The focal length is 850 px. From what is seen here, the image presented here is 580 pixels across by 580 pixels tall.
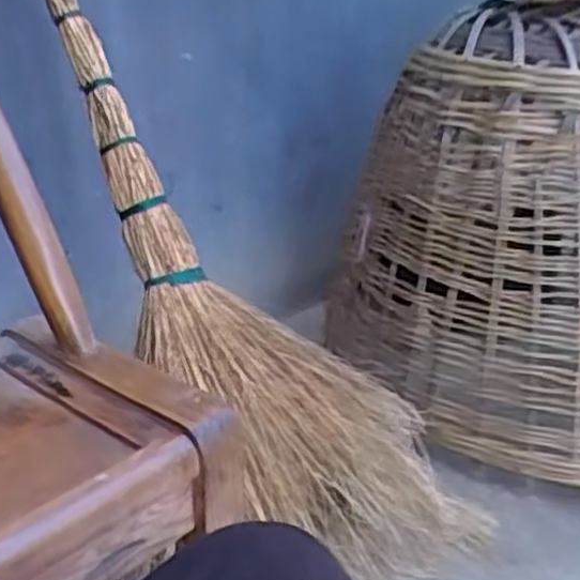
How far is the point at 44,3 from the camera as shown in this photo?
95.8 cm

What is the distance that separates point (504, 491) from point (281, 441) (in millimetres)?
355

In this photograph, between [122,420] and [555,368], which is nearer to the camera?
[122,420]

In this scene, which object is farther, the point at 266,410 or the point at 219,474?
the point at 266,410

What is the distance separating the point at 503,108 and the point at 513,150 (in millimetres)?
73

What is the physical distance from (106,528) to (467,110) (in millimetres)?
765

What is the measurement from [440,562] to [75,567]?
1.760ft

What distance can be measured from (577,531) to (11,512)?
0.739 m

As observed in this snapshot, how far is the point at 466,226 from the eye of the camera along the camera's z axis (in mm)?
1093

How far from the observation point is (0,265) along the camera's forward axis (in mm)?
1052

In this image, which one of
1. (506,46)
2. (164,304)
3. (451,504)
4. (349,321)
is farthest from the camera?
(349,321)

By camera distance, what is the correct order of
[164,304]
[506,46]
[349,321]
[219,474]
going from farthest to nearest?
[349,321] > [506,46] > [164,304] > [219,474]

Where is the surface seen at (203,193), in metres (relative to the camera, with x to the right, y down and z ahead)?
(-0.139, -0.156, 1.362)

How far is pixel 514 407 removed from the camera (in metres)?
1.101

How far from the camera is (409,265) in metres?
1.155

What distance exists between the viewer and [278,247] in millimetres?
1436

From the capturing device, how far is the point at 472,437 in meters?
1.129

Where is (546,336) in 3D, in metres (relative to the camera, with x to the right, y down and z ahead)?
(0.318, 0.058, 1.076)

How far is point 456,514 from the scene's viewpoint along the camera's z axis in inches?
40.58

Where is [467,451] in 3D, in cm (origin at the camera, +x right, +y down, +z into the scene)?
(23.4, 21.3, 113.3)

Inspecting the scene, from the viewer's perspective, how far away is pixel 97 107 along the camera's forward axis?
3.048 feet

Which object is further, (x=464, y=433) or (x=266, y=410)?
(x=464, y=433)

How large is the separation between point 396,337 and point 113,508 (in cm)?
68.8
